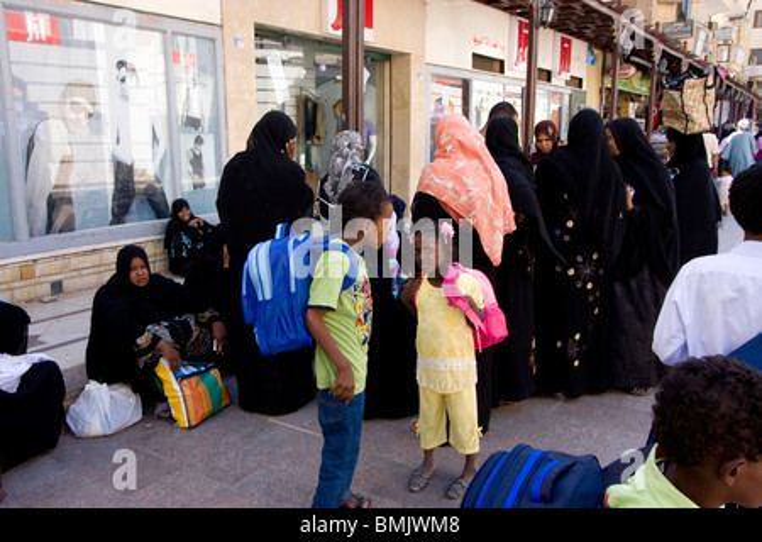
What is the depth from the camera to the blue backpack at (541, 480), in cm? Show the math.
Opposite edges: (468, 487), (606, 487)
Physical span parallel to the image plane ≈ 32.9 cm
Span in the image = 606 - 468 = 138 px
Focal length ≈ 630 px
Distance = focal length × physical span / span in the image = 630 × 32.9 / 138 = 150.2 cm
